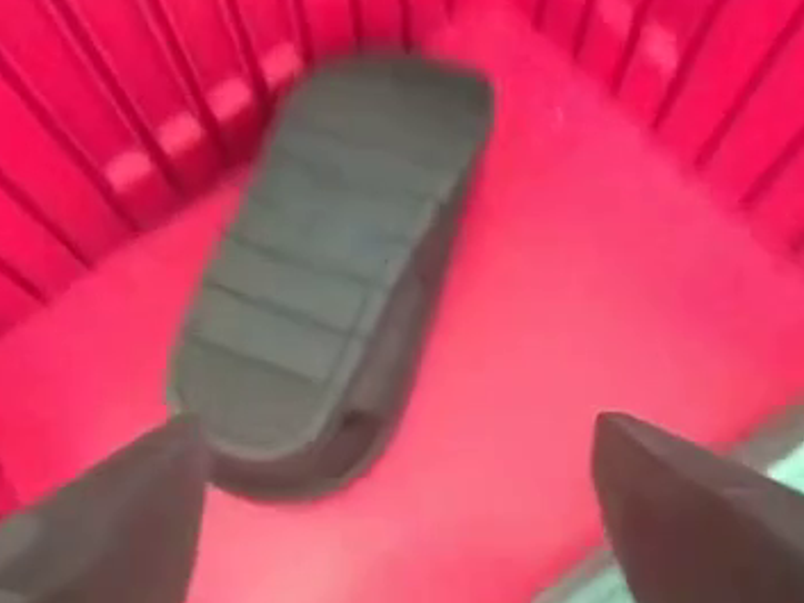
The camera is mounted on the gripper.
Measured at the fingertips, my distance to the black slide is 203 millimeters.
